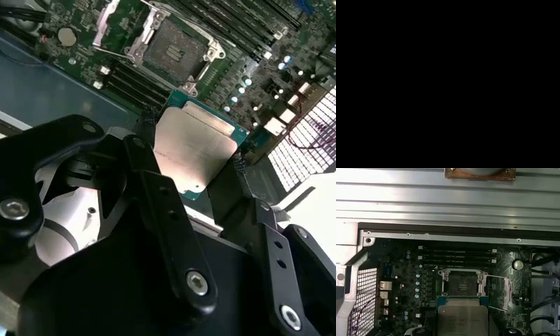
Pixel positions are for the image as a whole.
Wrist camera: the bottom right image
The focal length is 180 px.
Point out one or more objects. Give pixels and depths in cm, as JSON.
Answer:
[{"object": "cpu", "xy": [462, 324], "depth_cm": 15.0}]

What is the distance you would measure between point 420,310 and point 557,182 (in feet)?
1.352

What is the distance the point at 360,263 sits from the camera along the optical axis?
23.6cm

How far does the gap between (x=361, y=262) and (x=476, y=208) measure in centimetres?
26.2

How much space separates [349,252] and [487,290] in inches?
10.27

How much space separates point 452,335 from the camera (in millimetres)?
150

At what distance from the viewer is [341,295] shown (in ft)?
1.207

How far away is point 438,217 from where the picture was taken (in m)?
0.394

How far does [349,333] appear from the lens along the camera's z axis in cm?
22.6

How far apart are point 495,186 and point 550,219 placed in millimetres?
143

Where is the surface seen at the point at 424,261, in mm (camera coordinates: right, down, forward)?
(-47, 20, 367)

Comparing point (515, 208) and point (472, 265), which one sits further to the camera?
point (515, 208)

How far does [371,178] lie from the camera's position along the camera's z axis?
1.306ft

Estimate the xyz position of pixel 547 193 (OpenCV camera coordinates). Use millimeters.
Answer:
(225, -132, 391)

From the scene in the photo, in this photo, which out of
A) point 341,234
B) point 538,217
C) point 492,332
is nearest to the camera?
point 492,332

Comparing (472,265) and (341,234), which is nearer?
(341,234)

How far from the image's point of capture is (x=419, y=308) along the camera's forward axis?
36.6 centimetres

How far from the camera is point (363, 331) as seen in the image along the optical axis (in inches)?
11.19
